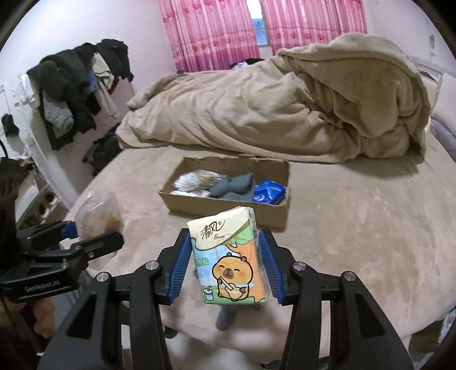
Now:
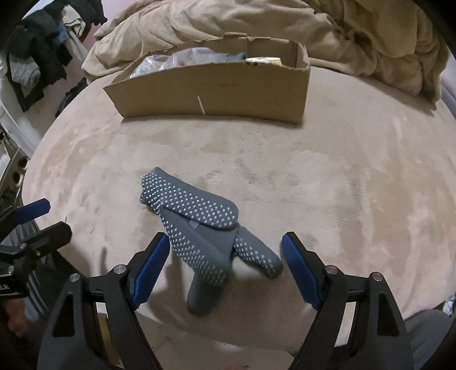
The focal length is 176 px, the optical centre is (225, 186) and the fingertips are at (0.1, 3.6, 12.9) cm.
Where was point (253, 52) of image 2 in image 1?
[259, 169]
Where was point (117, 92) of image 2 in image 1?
[167, 197]
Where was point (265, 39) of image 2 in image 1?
[267, 160]
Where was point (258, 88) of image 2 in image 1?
[258, 214]
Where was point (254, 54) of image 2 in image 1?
[260, 171]
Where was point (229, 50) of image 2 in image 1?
[243, 168]
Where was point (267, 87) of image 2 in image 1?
[263, 214]
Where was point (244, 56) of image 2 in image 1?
[252, 177]
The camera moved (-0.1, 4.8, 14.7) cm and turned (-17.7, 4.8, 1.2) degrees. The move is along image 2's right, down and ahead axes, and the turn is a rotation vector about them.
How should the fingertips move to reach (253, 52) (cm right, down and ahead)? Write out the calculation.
Same point in image 1: (259, 169)
Lens distortion: too large to triangulate
Depth ~ 19.9 cm
Right of the camera ~ 4.1 cm
Down from the camera ~ -19.6 cm
From the fingertips = (right, down, depth) - fingertips = (4.1, -19.6, 19.9) - (0.1, 3.6, 12.9) = (4.0, -23.2, 7.0) cm
Would the fingertips close on that exact spot? no
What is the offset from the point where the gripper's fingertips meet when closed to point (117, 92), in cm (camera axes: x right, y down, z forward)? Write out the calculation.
Same point in image 1: (167, 197)
Lens distortion: too large to triangulate
Depth ~ 17.5 cm
Right of the camera ~ -14.2 cm
Down from the camera ~ -12.5 cm
From the fingertips = (right, down, depth) - fingertips = (-14.2, -12.5, 17.5) - (0.1, 3.6, 12.9) = (-14.3, -16.1, 4.6) cm
Would the fingertips close on that exact spot? no
